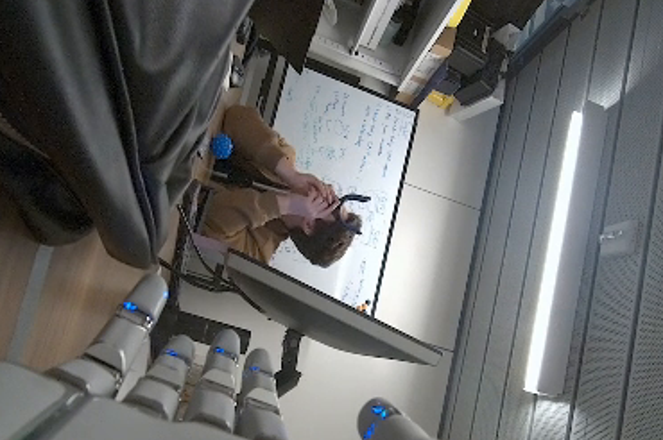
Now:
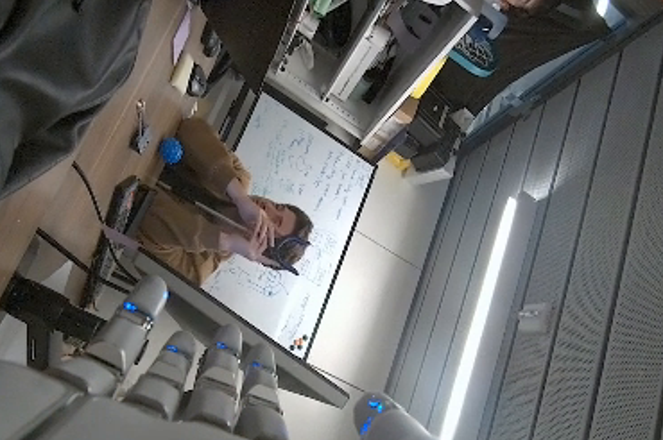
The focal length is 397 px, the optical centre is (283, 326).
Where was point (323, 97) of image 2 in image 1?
[351, 51]
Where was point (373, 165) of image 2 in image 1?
[414, 110]
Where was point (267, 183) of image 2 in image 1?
[309, 154]
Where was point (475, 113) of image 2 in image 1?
[521, 26]
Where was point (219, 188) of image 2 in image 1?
[269, 170]
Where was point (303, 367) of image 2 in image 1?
[394, 333]
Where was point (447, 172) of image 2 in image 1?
[496, 99]
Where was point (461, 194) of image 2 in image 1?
[515, 119]
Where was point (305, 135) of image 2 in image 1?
[339, 95]
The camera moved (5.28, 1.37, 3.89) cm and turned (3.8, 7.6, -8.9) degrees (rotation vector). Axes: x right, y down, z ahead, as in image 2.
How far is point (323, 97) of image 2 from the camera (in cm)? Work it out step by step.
Same point in image 1: (351, 51)
Lens distortion: small, but non-square pixels can throw off triangulation
Depth ≈ 224.4 cm
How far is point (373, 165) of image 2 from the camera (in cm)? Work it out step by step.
Same point in image 1: (414, 110)
Lens distortion: small, but non-square pixels can throw off triangulation
Depth ≈ 230.8 cm
